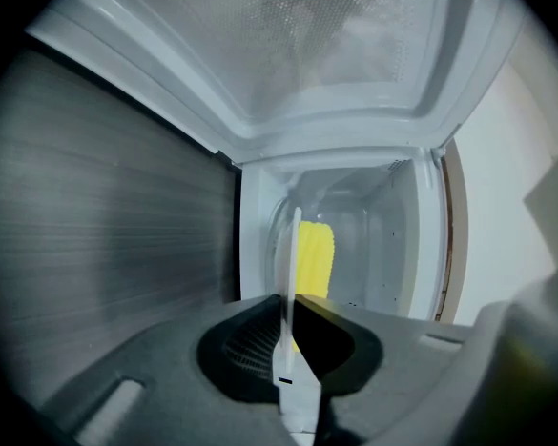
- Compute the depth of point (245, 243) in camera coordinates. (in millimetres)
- 180mm
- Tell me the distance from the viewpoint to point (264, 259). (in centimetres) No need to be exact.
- 18cm
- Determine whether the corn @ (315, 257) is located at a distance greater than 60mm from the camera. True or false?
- True
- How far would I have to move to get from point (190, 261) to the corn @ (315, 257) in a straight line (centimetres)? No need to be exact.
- 12cm
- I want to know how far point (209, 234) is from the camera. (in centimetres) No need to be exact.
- 15cm
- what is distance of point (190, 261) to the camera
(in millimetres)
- 125mm
